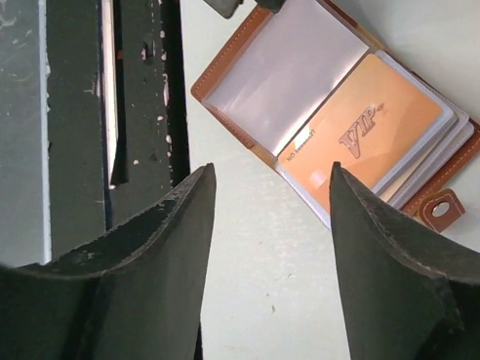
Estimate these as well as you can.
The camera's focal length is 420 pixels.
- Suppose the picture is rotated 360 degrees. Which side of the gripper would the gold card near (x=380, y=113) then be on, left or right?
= right
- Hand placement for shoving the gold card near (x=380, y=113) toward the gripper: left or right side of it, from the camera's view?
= right
